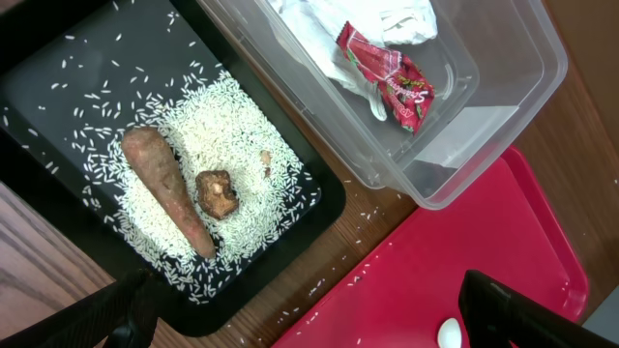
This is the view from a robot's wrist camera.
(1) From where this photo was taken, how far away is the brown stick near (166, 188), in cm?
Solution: Roughly 25.3 cm.
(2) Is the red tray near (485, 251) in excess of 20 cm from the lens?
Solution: Yes.
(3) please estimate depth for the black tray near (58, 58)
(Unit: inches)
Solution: Roughly 9.6 in.
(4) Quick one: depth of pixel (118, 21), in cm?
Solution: Roughly 25.4 cm.
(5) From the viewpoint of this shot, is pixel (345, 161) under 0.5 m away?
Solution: Yes.
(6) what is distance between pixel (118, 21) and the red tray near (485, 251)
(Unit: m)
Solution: Roughly 0.457 m.
